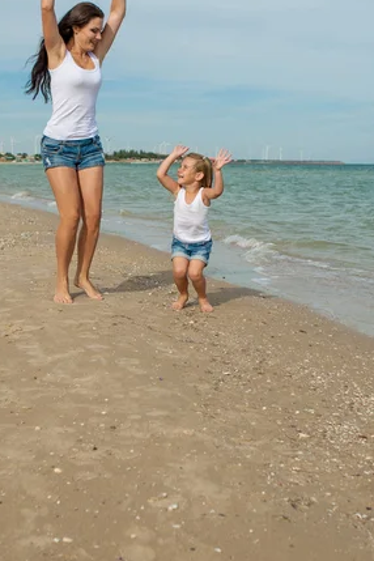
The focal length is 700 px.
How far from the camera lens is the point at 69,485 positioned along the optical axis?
8.96 feet

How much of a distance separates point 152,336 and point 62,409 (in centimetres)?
151

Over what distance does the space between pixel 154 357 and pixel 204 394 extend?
63 centimetres

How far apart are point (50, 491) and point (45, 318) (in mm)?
2444

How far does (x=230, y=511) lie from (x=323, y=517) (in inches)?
13.4

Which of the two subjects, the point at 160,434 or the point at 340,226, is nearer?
the point at 160,434

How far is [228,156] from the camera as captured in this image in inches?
238

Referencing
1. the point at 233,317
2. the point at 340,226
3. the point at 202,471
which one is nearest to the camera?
the point at 202,471

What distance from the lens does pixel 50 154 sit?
5476 mm

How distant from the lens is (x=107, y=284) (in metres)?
6.84

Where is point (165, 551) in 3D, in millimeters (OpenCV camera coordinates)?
(-72, 891, 2344)

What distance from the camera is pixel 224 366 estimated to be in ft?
14.5

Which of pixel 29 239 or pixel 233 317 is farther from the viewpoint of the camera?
pixel 29 239

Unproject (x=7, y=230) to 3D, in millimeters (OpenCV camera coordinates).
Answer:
(-3002, -829, 11617)

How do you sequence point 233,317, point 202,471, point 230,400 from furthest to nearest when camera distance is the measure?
1. point 233,317
2. point 230,400
3. point 202,471

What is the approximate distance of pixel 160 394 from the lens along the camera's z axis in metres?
3.72

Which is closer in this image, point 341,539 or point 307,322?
point 341,539

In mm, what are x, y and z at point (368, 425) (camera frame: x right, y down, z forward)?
(920, 737, 3623)

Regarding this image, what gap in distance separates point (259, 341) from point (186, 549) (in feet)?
9.67

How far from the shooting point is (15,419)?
332 cm

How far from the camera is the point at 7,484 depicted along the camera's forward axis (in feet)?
8.93

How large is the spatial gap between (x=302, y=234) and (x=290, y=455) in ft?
34.3

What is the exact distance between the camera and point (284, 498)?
2.73 metres
